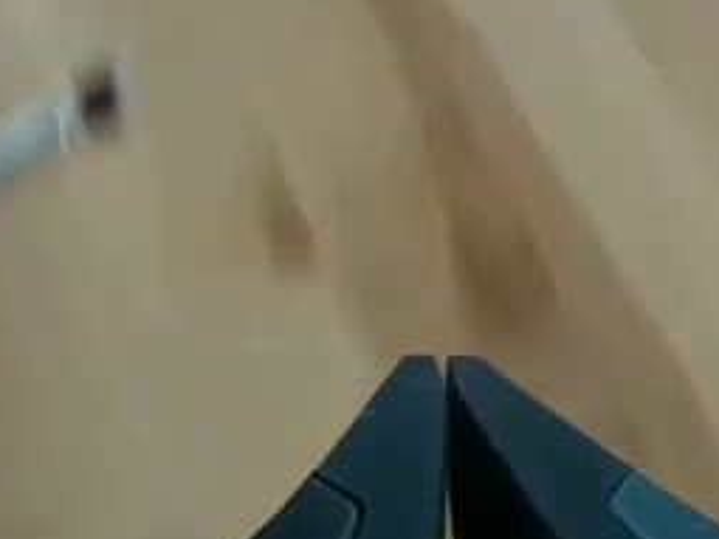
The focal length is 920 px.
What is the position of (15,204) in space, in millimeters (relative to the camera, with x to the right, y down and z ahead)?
(-73, -14, 197)

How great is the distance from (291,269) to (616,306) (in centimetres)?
6.8

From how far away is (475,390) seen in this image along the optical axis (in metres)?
0.095

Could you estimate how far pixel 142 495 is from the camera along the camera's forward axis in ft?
0.586

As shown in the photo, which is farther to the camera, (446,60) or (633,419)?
(446,60)

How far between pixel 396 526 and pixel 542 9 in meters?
0.168

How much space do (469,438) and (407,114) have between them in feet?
0.413

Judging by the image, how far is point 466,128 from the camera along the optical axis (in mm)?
201

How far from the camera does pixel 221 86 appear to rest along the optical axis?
8.06 inches

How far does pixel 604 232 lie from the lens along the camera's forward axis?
0.194 m

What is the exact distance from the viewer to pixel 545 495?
0.234ft

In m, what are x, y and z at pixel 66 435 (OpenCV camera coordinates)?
(-0.058, 0.033, 0.182)

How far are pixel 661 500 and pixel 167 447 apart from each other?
0.128 metres

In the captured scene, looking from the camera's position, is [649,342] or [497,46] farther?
[497,46]

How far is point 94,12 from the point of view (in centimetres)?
21.0

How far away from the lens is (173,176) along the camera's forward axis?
198mm

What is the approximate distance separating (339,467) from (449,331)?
0.372 feet

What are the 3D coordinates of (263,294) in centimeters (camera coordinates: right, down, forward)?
(-2.0, 0.5, 19.1)

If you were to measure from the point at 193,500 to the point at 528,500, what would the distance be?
119 millimetres

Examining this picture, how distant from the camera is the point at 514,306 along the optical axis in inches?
7.46

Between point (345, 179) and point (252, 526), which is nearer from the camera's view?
point (252, 526)
